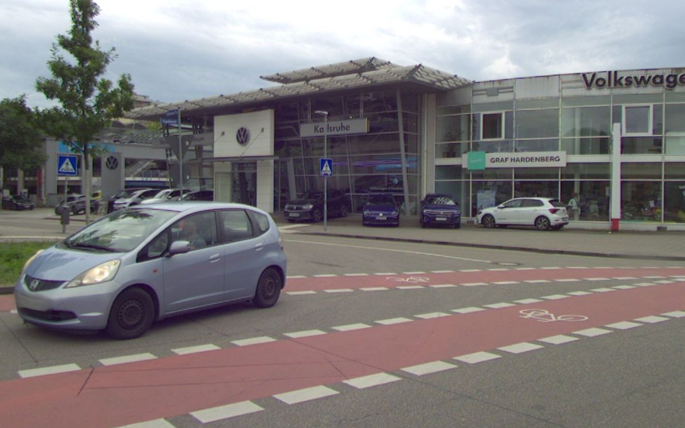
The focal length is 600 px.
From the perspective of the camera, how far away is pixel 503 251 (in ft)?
62.5

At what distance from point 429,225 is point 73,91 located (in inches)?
783

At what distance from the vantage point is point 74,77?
45.7 ft

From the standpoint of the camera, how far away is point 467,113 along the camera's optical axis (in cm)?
3373

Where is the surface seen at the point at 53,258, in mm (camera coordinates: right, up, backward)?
(-3370, -504, -6794)

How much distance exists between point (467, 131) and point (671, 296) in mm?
24344

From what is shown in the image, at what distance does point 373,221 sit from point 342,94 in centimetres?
892

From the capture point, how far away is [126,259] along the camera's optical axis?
6.52 meters

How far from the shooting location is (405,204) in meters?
33.9

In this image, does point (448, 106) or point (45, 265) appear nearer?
point (45, 265)

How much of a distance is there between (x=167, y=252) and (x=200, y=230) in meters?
1.84

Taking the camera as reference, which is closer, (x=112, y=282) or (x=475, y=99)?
(x=112, y=282)

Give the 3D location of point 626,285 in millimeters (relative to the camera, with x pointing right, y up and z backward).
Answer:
(5098, -1226, -11512)

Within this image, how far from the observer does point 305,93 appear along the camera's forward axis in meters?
34.4

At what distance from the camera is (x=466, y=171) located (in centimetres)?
3389

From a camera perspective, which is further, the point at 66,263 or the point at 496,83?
the point at 496,83

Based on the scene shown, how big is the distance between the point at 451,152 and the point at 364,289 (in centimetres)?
2423

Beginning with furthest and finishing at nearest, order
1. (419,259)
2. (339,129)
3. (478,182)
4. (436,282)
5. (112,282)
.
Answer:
(478,182), (339,129), (419,259), (436,282), (112,282)

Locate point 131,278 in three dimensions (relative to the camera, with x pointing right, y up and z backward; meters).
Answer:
(-2.32, -0.68, -6.47)

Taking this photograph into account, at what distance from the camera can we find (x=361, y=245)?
19964mm

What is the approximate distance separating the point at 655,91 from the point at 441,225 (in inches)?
459

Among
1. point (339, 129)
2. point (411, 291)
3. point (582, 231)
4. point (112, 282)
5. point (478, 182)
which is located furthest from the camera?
point (478, 182)

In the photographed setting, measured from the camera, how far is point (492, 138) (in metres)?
32.0
